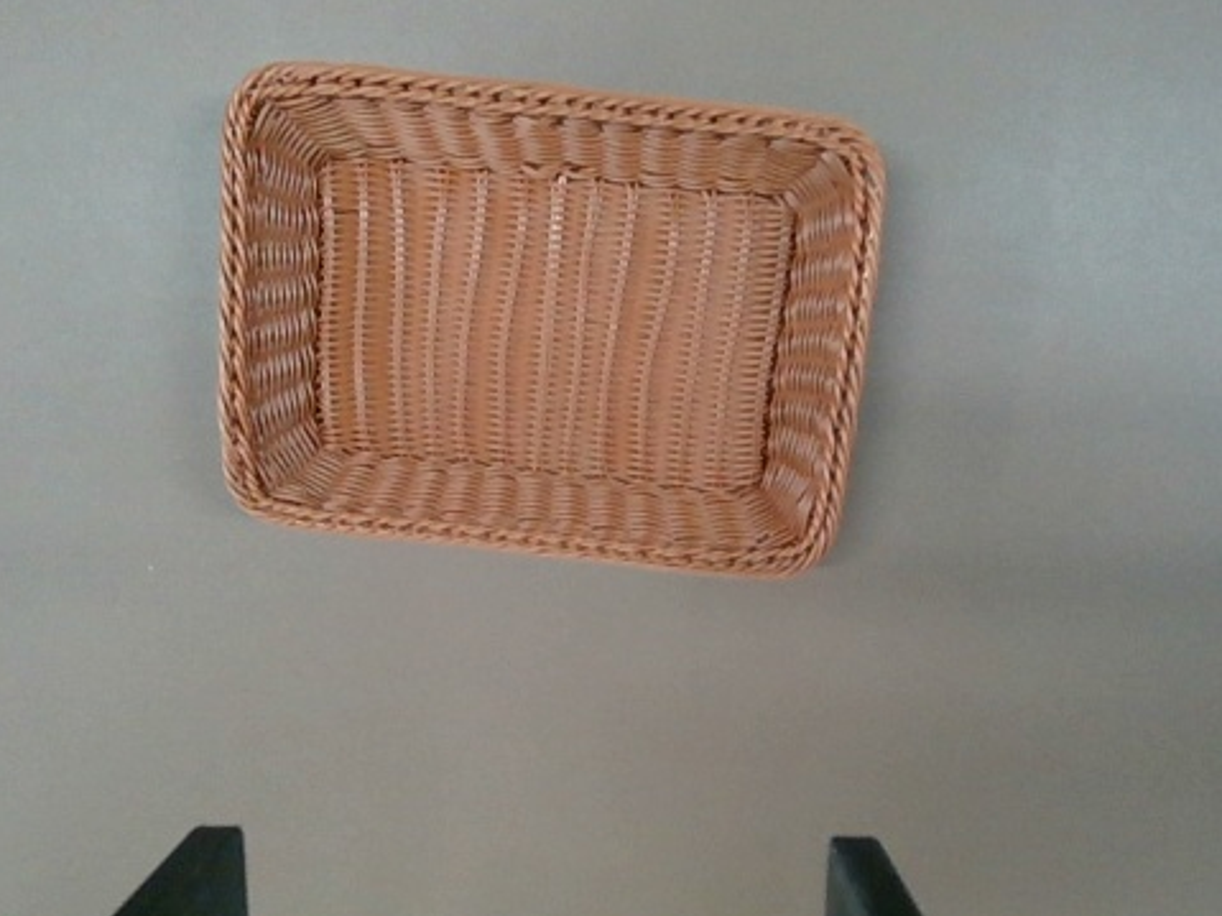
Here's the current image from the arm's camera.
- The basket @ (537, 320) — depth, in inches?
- Looks like 23.1in.
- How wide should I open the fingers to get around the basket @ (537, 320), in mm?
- Around 245mm across.
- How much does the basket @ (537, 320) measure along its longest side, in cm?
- I'd put the basket @ (537, 320) at 34.6cm.
